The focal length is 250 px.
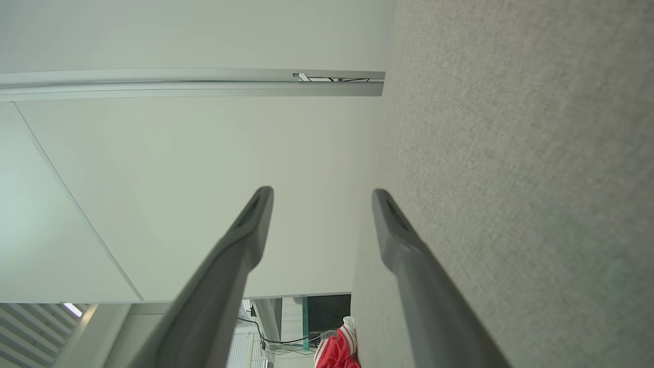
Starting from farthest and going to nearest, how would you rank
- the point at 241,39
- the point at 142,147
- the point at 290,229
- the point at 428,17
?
the point at 290,229 → the point at 142,147 → the point at 241,39 → the point at 428,17

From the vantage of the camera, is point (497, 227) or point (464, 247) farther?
point (464, 247)

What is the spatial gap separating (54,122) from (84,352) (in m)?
3.510

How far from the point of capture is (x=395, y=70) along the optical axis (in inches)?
11.89

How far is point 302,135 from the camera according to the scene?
0.737 metres

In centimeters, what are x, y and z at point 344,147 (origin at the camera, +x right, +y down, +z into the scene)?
(5.7, -10.2, 76.7)

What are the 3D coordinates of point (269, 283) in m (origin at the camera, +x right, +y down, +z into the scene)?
(-0.260, 0.477, 1.156)

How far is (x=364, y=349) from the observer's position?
19.00 inches

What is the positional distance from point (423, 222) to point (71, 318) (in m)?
4.108

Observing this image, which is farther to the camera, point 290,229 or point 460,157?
point 290,229

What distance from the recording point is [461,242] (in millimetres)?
171

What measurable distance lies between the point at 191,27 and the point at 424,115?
595mm

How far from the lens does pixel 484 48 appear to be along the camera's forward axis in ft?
0.477

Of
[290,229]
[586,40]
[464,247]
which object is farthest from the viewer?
[290,229]

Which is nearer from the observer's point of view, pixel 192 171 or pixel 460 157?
pixel 460 157

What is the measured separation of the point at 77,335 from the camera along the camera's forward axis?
2.606 metres

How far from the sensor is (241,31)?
22.39 inches

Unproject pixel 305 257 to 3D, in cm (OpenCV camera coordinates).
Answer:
(-8.5, 32.6, 107.1)

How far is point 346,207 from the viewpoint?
0.913 m

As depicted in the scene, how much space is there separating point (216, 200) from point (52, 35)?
582 mm

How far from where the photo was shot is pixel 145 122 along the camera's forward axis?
68.3 centimetres

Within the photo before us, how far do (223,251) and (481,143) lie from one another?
0.506 feet

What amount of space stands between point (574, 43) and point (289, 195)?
81.0 centimetres
